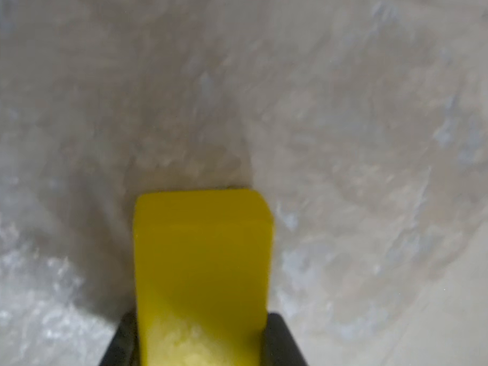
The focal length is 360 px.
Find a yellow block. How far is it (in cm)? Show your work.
Pixel: (203, 234)
Edges: (138, 323), (264, 323)
Size in the image = 264 - 138 = 126 px
Real size ~ 2.7 cm
Distance = focal length * real size / size in the image = 360 * 2.7 / 126 = 7.7 cm
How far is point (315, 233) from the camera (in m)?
0.10
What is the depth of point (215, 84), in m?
0.08
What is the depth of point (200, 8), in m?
0.07
